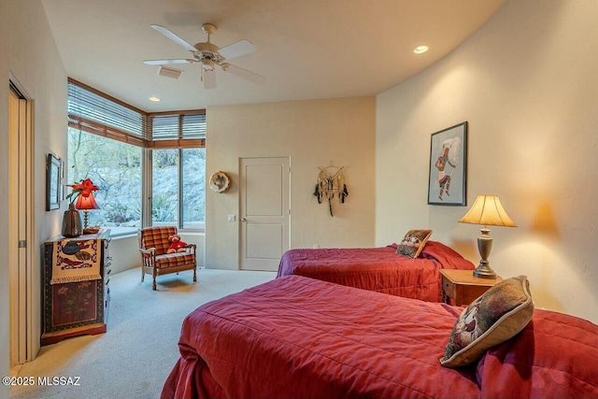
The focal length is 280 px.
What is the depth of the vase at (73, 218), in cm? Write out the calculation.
Opposite edges: (72, 203), (71, 237)
Real size ≈ 34.9 cm
Apparent size = √((72 - 71)² + (237 - 203)²) = 34 px
Distance = focal length · real size / apparent size = 280 · 34.9 / 34 = 287.4 cm
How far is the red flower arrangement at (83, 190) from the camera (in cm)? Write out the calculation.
Opposite edges: (66, 197), (97, 186)
Real size ≈ 35.7 cm
Apparent size = √((97 - 66)² + (197 - 186)²) = 33 px
Distance = focal length · real size / apparent size = 280 · 35.7 / 33 = 302.9 cm
